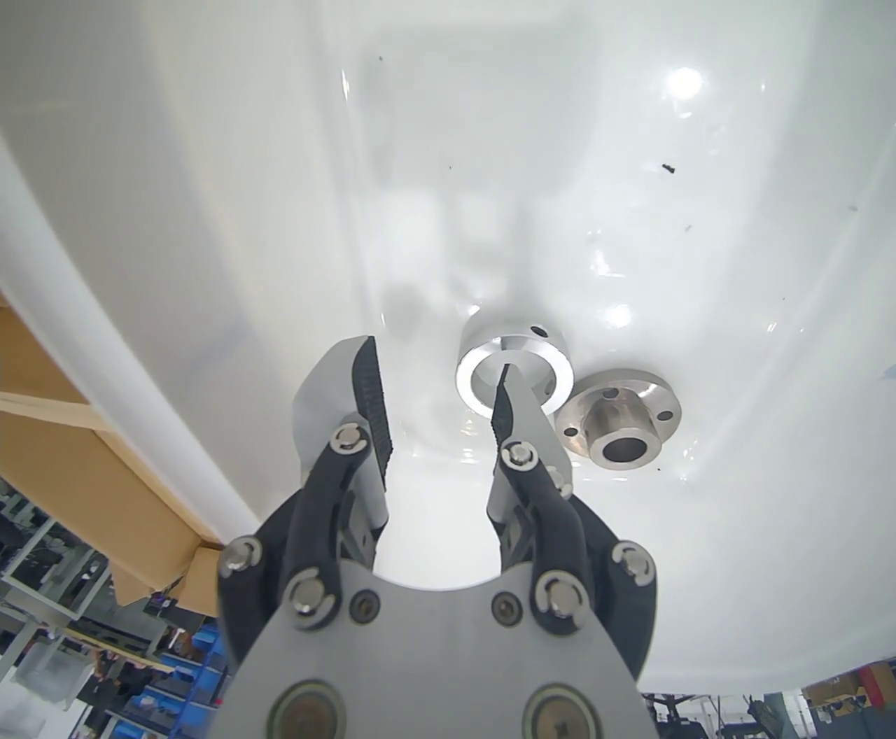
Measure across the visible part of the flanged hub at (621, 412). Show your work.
Real size ≈ 4.7 cm
Edge pixels: (592, 460), (647, 372)
Size in the image = √((647 − 592)² + (460 − 372)²) = 104 px
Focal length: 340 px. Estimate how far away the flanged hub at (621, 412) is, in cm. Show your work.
Depth = focal length × real size / size in the image = 340 × 4.7 / 104 = 15.4 cm
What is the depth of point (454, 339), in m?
0.151
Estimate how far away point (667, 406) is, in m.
0.151
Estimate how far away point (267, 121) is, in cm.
10.9
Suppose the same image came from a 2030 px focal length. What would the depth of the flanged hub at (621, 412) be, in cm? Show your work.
Depth = focal length × real size / size in the image = 2030 × 4.7 / 104 = 91.7 cm
